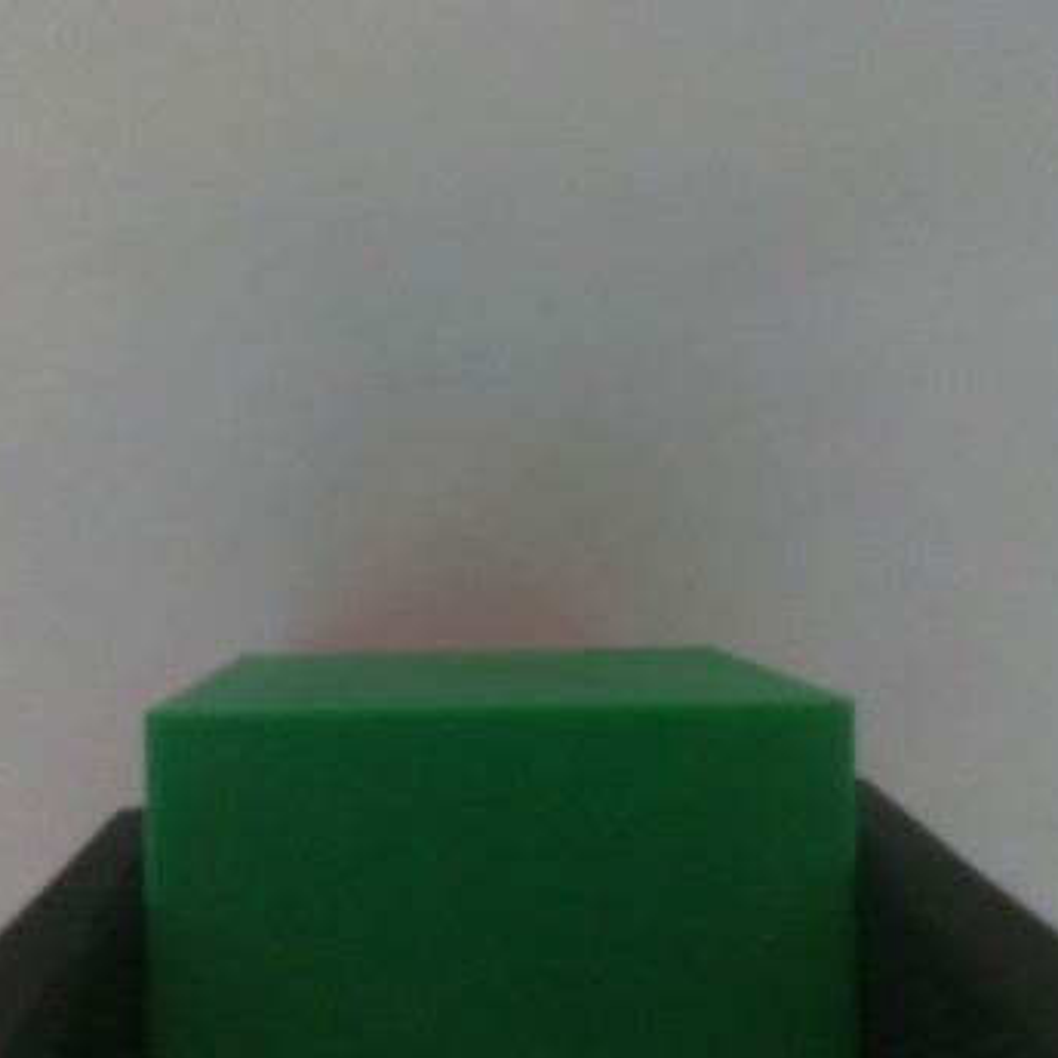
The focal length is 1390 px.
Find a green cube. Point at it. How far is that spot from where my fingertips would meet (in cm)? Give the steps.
Where the fingertips would meet: at (506, 917), depth ≈ 11.9 cm
Green cube: at (505, 850), depth ≈ 10.7 cm
Forward = object depth − fingertip depth = 10.7 − 11.9 = -1.2 cm
Right of the fingertips ≈ 0.0 cm
Down from the fingertips ≈ -0.8 cm
Straight-line distance = √(forward² + right² + down²) = √((-1.2)² + 0.0² + (-0.8)²) = 1.4 cm
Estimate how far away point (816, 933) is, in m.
0.105
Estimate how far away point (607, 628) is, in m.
0.205
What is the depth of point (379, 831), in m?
0.107
